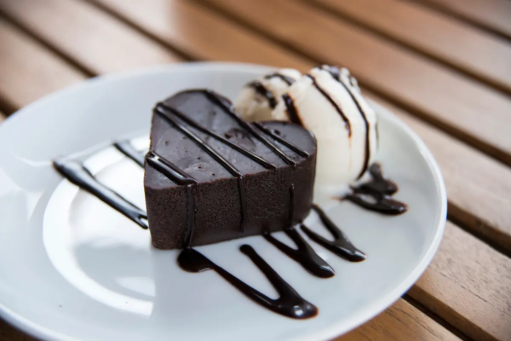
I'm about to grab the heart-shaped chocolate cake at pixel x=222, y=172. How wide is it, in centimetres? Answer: 7.3 cm or so.
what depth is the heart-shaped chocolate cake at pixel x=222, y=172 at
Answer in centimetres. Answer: Looks like 30.7 cm.
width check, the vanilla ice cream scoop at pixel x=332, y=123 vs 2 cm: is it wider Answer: yep
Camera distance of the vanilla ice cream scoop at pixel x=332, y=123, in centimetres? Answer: It's about 33.1 cm away.
